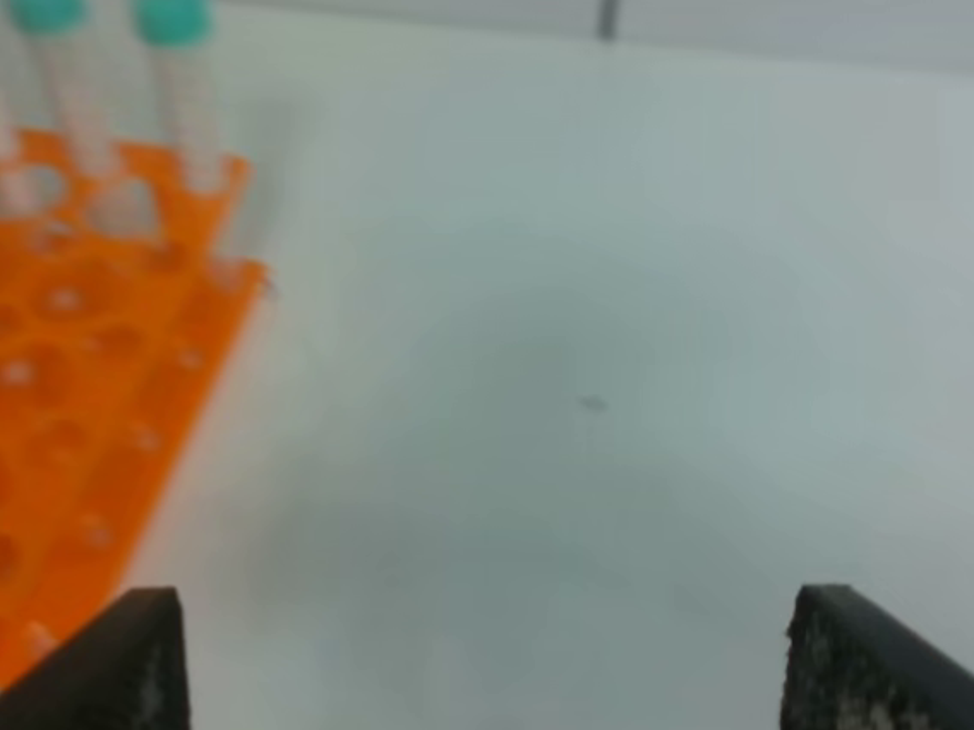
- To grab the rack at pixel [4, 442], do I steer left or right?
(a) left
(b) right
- (a)
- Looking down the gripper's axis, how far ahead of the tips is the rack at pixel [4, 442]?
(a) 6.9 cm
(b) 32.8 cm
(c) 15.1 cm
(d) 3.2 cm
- (c)
